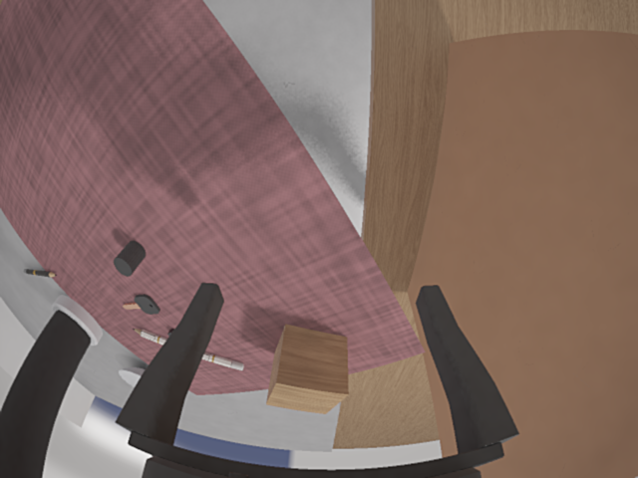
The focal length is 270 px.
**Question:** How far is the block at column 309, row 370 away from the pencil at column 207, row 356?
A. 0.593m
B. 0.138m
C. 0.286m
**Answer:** B

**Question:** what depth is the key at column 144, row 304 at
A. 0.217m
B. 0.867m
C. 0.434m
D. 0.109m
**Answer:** A

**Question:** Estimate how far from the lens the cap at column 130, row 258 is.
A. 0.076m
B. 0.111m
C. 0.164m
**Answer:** C

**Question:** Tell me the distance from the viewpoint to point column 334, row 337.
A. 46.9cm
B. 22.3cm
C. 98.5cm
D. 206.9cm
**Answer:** B

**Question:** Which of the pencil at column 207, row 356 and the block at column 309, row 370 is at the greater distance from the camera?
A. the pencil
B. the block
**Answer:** A

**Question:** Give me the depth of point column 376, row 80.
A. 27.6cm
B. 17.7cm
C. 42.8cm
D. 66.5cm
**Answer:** D

